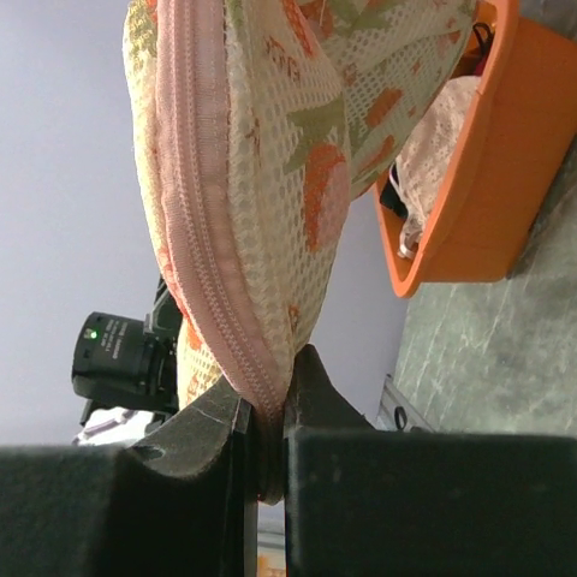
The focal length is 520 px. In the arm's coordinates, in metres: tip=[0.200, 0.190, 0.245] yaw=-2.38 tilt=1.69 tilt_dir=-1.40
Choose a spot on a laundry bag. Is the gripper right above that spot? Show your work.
Laundry bag: pixel (284, 87)
Where the gripper would land: right of the image
Gap right in the image ~ 0.068 m (measured in the arm's xy plane; from this camera angle, the point appears left of the landing spot)
Gap up in the image ~ -0.030 m
Image right, in the arm's axes = (cos(yaw), sin(yaw)) = (cos(-2.38), sin(-2.38)) = (-0.724, -0.690)
Image up, in the arm's axes = (-sin(yaw), cos(yaw)) = (0.690, -0.724)
Move = gap right * image right + gap up * image up = 0.068 * (-0.724, -0.690) + (-0.030) * (0.690, -0.724) = (-0.070, -0.025) m
New position = tip + move = (0.200, 0.190) + (-0.070, -0.025) = (0.130, 0.165) m
Length of the move = sqrt((-0.070)**2 + (-0.025)**2) = 0.074 m
Lined up (within 0.02 m)? 0.074 >= 0.02, so no
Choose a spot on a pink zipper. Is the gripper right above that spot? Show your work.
Pink zipper: pixel (192, 83)
Where the gripper would land: right of the image
Gap right in the image ~ 0.063 m (measured in the arm's xy plane; from this camera angle, the point appears left of the landing spot)
Gap up in the image ~ -0.053 m
Image right, in the arm's axes = (cos(yaw), sin(yaw)) = (cos(-2.38), sin(-2.38)) = (-0.724, -0.690)
Image up, in the arm's axes = (-sin(yaw), cos(yaw)) = (0.690, -0.724)
Move = gap right * image right + gap up * image up = 0.063 * (-0.724, -0.690) + (-0.053) * (0.690, -0.724) = (-0.082, -0.005) m
New position = tip + move = (0.200, 0.190) + (-0.082, -0.005) = (0.118, 0.185) m
Length of the move = sqrt((-0.082)**2 + (-0.005)**2) = 0.082 m
Lined up (within 0.02 m)? 0.082 >= 0.02, so no
